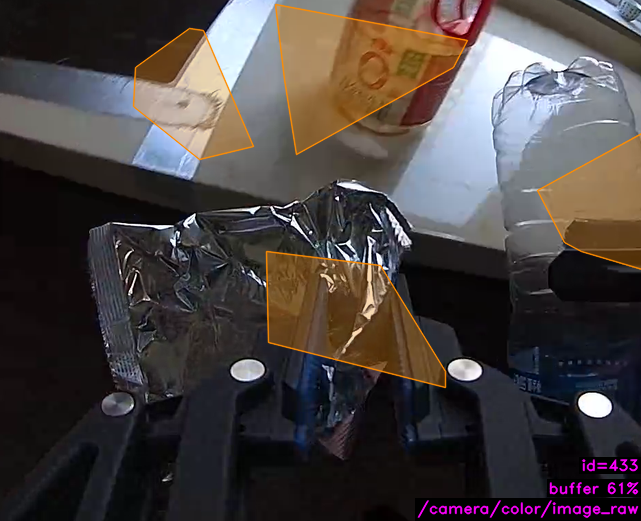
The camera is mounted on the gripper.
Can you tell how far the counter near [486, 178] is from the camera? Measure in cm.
32.9 centimetres
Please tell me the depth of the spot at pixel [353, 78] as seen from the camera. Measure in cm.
29.2 centimetres
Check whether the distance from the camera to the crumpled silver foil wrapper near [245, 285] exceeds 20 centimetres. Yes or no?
no
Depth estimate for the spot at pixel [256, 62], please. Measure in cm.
34.6 centimetres
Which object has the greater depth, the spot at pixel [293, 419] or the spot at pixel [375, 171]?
the spot at pixel [375, 171]
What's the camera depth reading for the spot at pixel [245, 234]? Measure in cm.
13.7 centimetres
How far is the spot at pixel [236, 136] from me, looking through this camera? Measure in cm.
29.9 centimetres
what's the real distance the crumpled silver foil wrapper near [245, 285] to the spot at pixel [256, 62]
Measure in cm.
28.1 centimetres
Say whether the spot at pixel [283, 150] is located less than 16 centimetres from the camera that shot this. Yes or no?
no
